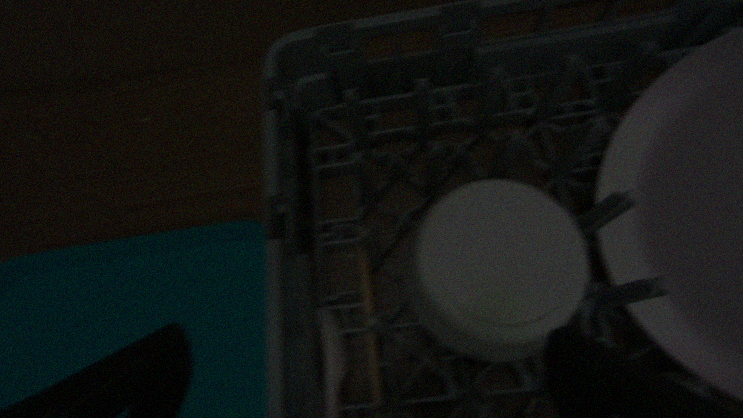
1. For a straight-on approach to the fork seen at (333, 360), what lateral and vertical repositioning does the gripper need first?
left: 2.4 cm, then down: 13.4 cm
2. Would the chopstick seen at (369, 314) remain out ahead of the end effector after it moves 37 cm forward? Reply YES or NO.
NO
